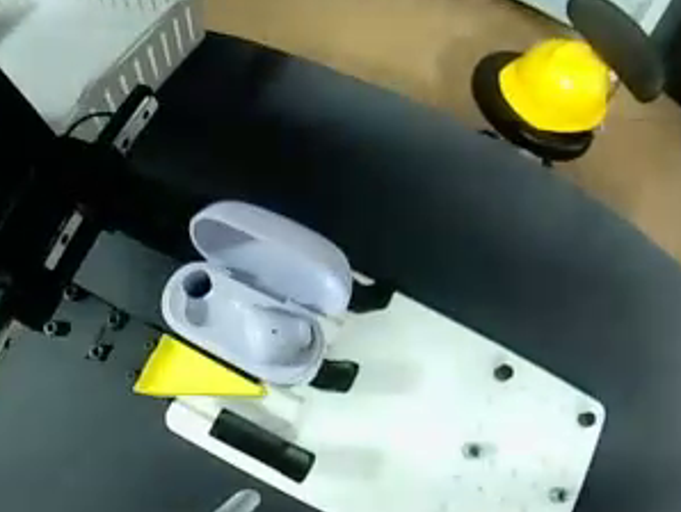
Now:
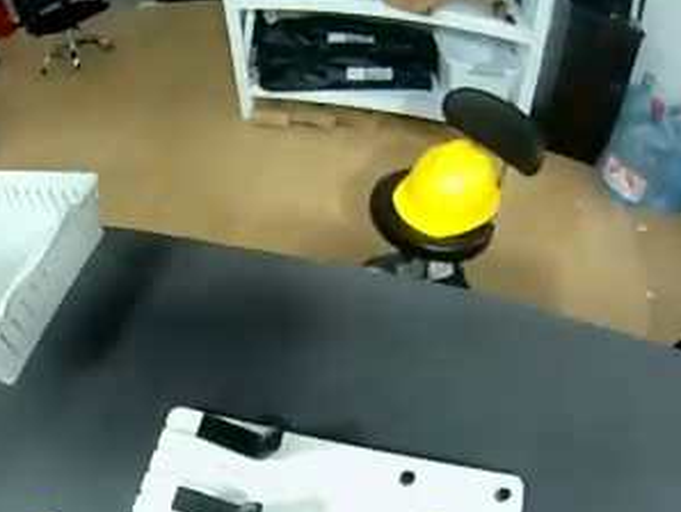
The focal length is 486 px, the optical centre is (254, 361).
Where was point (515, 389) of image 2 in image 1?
[618, 314]
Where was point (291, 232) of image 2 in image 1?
[379, 82]
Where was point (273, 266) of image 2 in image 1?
[397, 109]
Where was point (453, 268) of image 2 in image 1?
[539, 164]
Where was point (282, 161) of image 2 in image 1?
[381, 11]
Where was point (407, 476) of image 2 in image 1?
[504, 371]
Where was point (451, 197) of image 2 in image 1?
[560, 94]
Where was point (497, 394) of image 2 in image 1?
[601, 312]
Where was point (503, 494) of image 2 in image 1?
[587, 419]
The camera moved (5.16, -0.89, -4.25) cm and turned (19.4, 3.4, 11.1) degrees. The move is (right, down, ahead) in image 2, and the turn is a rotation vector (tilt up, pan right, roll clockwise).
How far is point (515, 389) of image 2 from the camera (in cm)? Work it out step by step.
In image 1: (618, 314)
Lens distortion: too large to triangulate
Depth by eye ≈ 38.7 cm
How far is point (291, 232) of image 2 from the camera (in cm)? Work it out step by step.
In image 1: (379, 82)
Lens distortion: too large to triangulate
Depth by eye ≈ 154.8 cm
